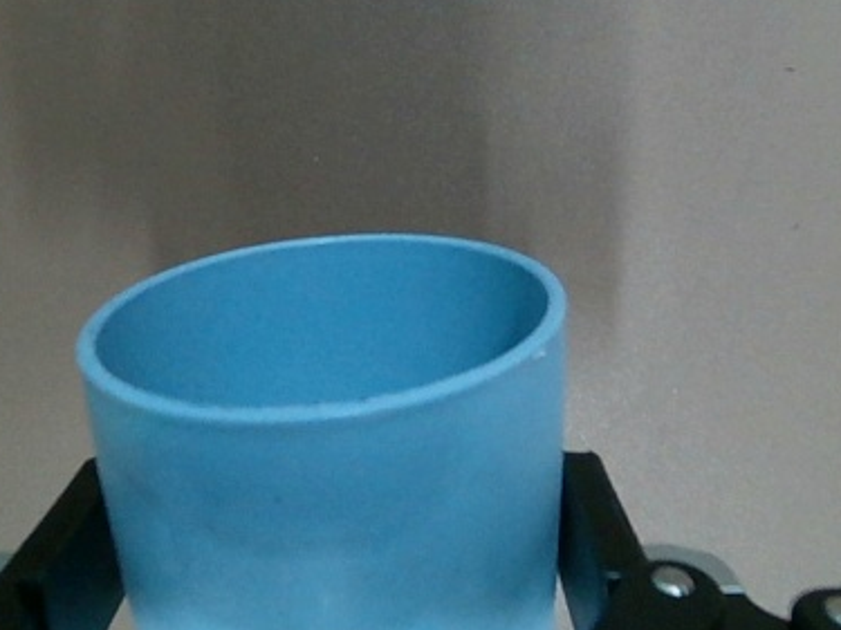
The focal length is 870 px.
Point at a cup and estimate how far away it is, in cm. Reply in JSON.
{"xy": [324, 413], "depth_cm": 11.3}
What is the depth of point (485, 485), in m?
0.123
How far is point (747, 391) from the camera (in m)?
0.207
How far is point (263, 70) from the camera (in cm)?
21.1
